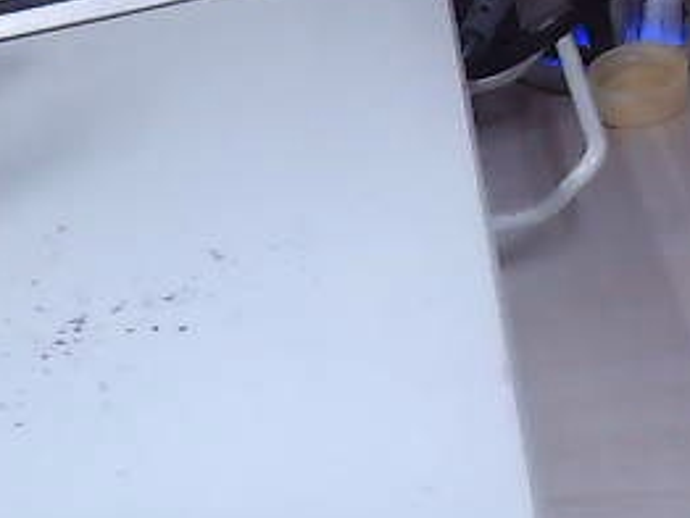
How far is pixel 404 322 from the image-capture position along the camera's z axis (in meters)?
0.252

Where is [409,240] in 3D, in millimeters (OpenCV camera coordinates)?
(14, -4, 276)

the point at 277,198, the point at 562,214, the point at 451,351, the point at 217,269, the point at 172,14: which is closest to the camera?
the point at 451,351

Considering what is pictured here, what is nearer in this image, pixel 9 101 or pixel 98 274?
pixel 98 274

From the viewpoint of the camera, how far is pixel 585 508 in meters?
0.279

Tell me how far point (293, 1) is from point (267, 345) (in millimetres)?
187

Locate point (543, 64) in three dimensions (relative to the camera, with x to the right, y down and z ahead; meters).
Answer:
(0.069, -0.067, 0.439)

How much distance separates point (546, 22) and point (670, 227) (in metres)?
0.113

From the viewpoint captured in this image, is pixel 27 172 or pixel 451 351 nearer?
pixel 451 351

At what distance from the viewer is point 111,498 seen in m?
0.225

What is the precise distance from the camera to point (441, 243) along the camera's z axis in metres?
0.273

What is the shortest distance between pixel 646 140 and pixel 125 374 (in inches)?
8.73

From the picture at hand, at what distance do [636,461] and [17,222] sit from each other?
0.173 meters

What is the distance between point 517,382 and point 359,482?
3.8cm

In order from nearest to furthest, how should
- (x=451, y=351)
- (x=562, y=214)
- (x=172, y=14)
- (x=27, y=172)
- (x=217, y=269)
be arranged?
(x=451, y=351)
(x=217, y=269)
(x=27, y=172)
(x=562, y=214)
(x=172, y=14)

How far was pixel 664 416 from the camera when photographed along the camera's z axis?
0.301 m

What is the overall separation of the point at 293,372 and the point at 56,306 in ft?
0.240

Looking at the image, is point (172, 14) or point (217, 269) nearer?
point (217, 269)

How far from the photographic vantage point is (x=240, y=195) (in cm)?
31.1

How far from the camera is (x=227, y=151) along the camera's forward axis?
33.3 cm

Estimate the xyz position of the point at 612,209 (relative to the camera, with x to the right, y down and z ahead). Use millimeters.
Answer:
(82, -15, 383)

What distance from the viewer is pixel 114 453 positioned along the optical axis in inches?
9.27

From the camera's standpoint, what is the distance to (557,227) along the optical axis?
380mm
